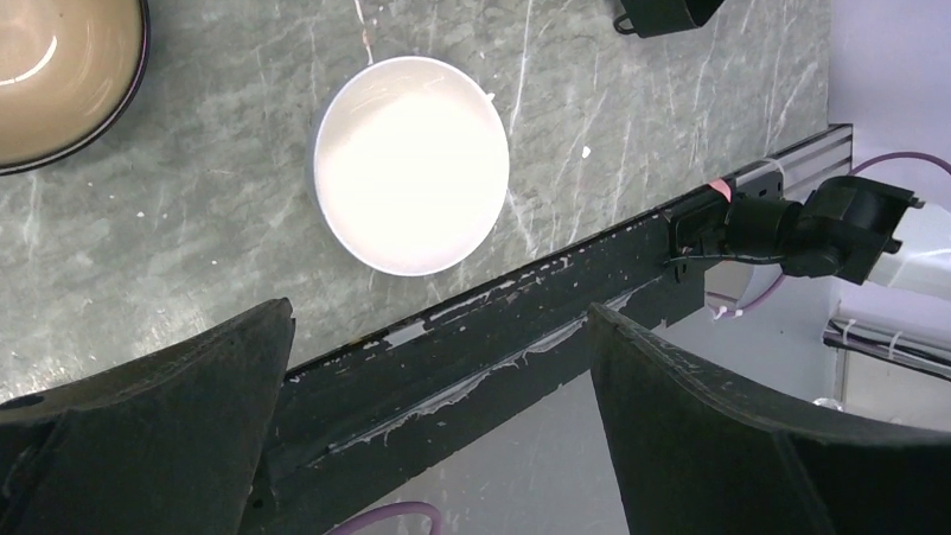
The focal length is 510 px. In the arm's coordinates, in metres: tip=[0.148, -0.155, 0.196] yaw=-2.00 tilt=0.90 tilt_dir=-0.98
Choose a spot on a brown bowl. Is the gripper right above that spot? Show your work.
Brown bowl: at (51, 19)
Going straight down, the gripper lands at: (273, 238)
Gap right in the picture ~ -0.095 m
Gap up in the picture ~ 0.105 m
Picture right, in the arm's axes = (cos(yaw), sin(yaw)) = (cos(-2.00), sin(-2.00)) = (-0.416, -0.909)
Picture up, in the arm's axes = (-sin(yaw), cos(yaw)) = (0.909, -0.416)
Move = gap right * picture right + gap up * picture up = -0.095 * (-0.416, -0.909) + 0.105 * (0.909, -0.416) = (0.135, 0.043) m
Goal = tip + move = (0.148, -0.155) + (0.135, 0.043) = (0.283, -0.112) m
Length of the move = sqrt(0.135**2 + 0.043**2) = 0.142 m
Lined up (within 0.02 m)? 0.142 >= 0.02, so no
